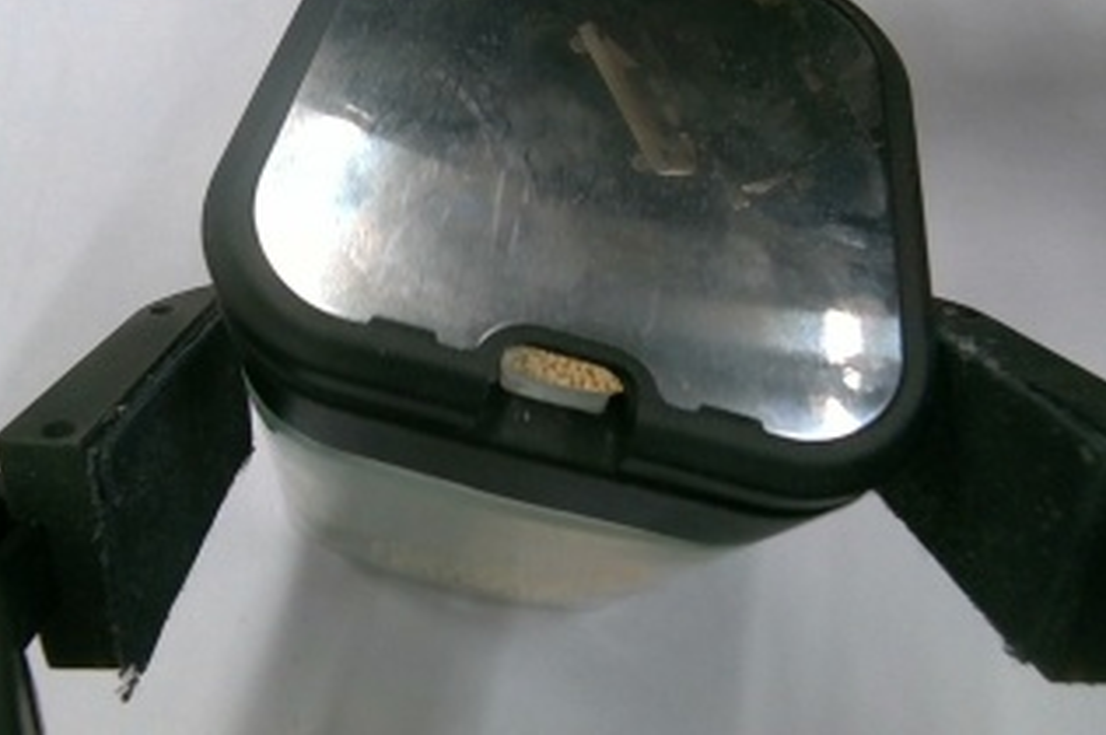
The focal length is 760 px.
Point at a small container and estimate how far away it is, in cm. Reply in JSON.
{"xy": [565, 208], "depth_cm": 8.1}
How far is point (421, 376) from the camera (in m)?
0.073
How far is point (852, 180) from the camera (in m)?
0.090
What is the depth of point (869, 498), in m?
0.162
